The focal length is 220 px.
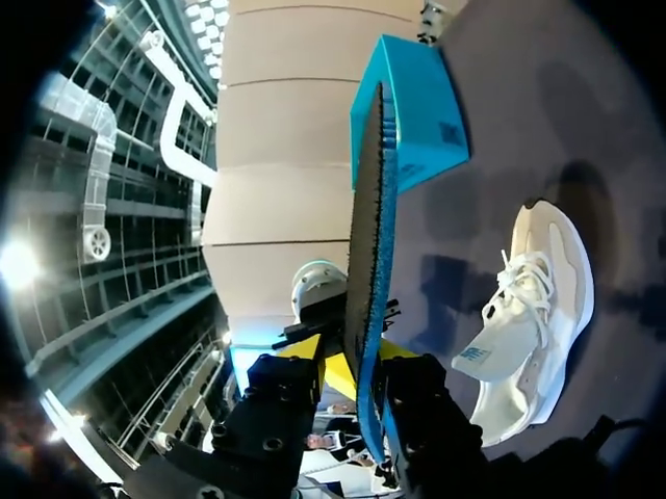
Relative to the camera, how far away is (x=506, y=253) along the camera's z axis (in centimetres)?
26.2

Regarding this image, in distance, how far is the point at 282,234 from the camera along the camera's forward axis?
5.085 ft

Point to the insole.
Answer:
(373, 261)

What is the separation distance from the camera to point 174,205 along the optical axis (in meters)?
4.723

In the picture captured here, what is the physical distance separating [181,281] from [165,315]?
5.245ft

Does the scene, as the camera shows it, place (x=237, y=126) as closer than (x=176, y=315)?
Yes

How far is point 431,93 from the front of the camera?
11.59 inches

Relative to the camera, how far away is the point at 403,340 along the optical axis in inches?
25.38

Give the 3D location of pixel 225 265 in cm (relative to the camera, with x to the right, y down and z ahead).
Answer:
(-95.7, 7.6, 152.9)

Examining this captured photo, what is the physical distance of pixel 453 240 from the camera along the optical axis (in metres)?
0.397

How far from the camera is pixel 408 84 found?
11.21 inches

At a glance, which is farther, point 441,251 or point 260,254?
point 260,254

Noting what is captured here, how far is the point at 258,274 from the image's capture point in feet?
5.329

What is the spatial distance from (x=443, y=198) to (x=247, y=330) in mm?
2002

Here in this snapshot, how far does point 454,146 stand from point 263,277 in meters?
1.619

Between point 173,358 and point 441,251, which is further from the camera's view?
point 173,358

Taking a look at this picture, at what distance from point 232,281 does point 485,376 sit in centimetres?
183.0

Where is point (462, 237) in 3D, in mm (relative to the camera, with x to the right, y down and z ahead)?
(215, -34, 368)

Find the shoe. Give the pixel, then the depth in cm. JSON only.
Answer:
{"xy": [530, 321], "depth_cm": 13.6}
